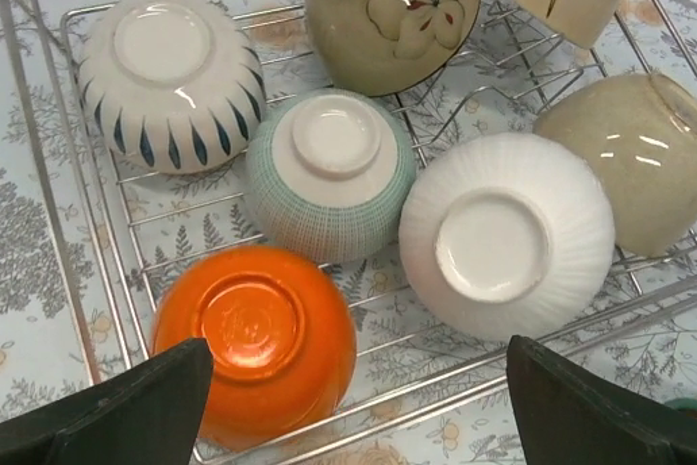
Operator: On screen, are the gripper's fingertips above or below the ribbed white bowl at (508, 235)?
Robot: Below.
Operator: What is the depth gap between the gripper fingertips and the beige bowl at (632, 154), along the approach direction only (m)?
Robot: 0.151 m.
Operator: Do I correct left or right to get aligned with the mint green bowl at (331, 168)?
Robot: Left.
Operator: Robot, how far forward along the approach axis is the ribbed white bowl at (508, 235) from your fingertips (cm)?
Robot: 9.5 cm.
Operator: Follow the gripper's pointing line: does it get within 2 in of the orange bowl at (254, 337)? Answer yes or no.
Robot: No.
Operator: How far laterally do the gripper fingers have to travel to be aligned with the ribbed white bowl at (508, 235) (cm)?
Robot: 6.9 cm to the right.
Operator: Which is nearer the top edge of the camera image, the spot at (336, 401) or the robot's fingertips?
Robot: The robot's fingertips.
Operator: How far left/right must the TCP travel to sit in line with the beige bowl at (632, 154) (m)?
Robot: 0.144 m to the right.
